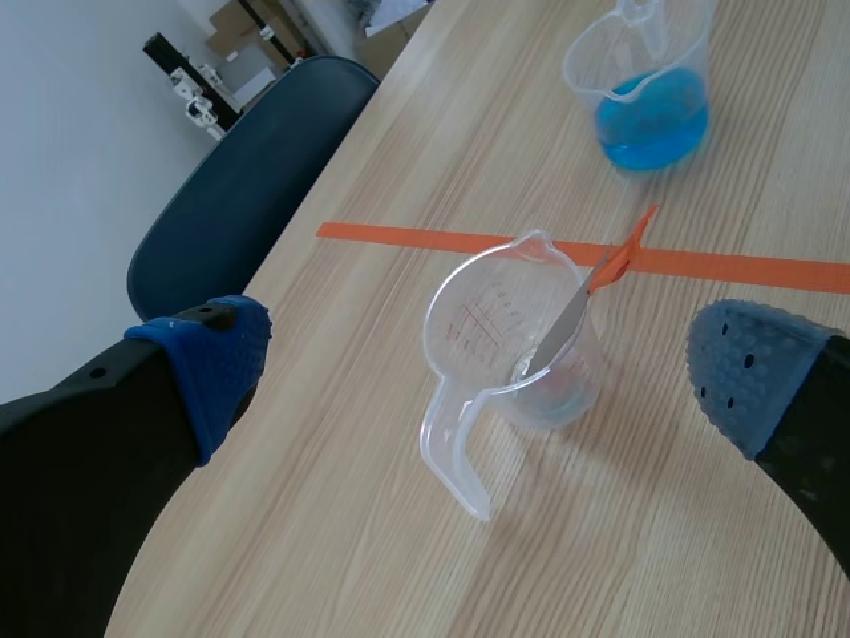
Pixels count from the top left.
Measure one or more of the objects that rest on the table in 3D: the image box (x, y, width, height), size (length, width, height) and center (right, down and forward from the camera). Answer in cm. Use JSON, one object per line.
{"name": "clear plastic measuring cup", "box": [420, 230, 180, 290], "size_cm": [12.9, 8.7, 8.8], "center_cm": [5.7, 3.6, 29.8]}

